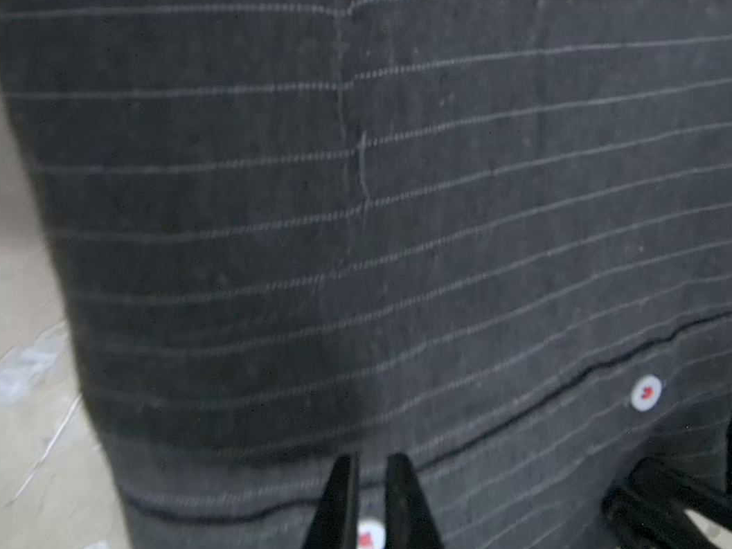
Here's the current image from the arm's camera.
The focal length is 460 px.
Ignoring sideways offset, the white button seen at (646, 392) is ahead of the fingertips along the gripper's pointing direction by 5.7 cm.
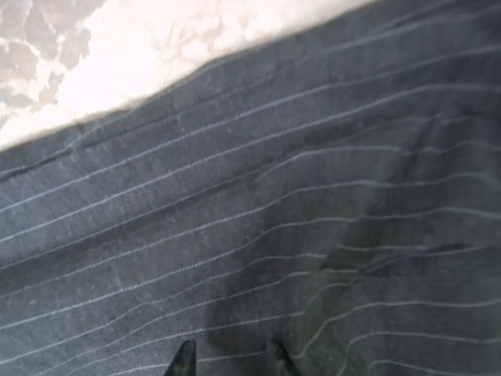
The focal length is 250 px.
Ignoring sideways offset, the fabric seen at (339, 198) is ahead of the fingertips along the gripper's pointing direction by 2.5 cm.
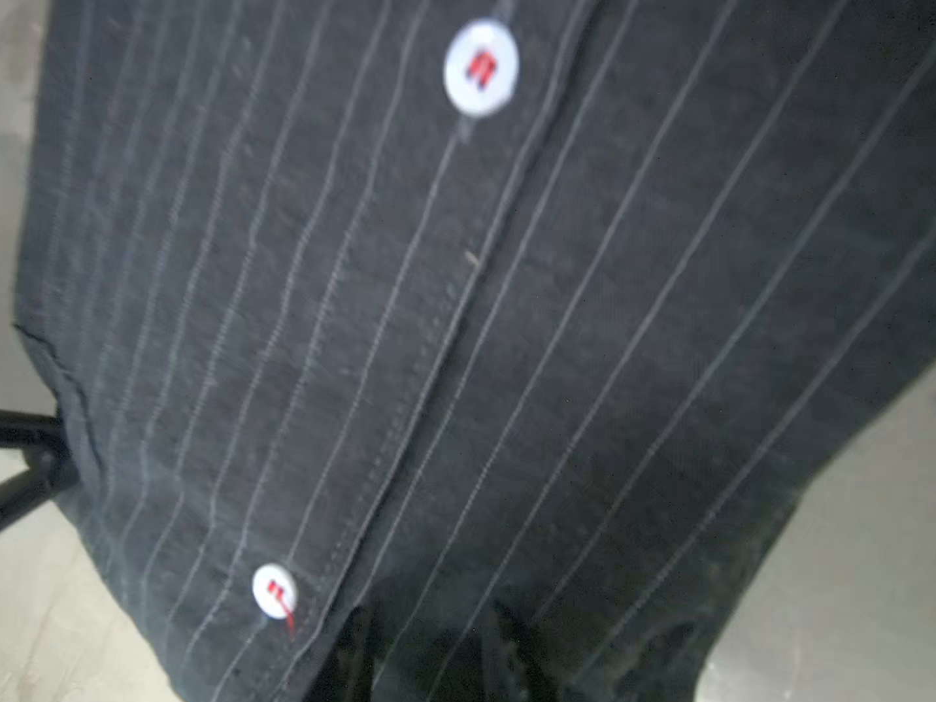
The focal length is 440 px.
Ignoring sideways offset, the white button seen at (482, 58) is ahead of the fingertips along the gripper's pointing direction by 3.5 cm.
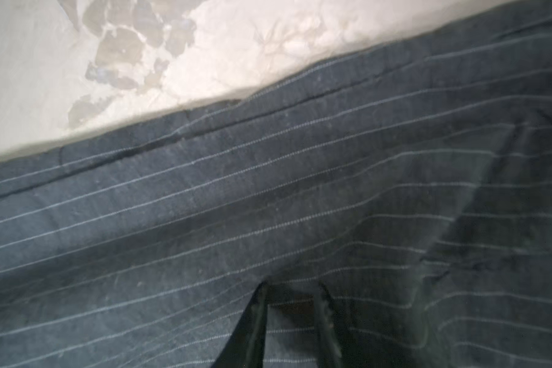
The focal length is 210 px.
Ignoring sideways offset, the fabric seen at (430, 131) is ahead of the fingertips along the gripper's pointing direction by 2.6 cm.
